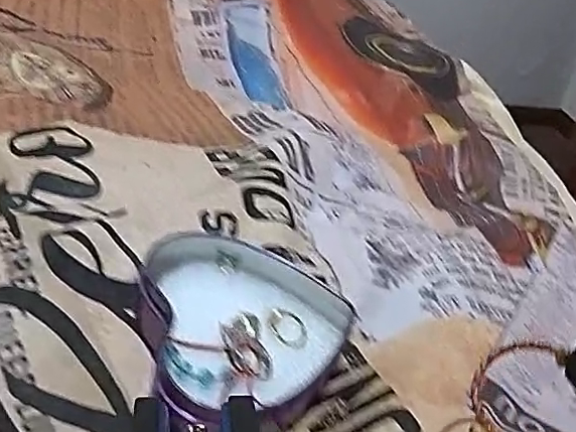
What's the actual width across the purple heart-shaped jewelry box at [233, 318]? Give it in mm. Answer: I'd estimate 90 millimeters.
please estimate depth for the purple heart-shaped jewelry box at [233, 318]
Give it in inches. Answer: I'd estimate 11.3 inches.
